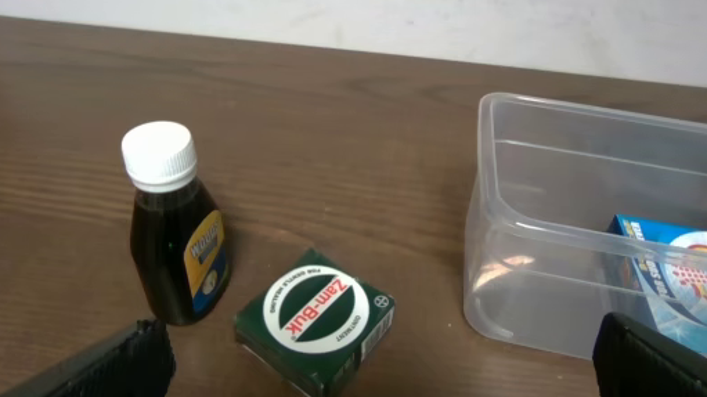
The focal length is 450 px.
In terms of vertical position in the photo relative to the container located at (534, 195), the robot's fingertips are further down.
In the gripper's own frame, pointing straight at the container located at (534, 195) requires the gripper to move down.
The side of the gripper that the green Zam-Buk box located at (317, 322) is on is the left.
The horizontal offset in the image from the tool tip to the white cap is 93 mm to the left.
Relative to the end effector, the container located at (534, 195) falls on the right.
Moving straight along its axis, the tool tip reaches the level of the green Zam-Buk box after 106 mm.
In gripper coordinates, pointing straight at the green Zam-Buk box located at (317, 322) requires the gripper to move down.
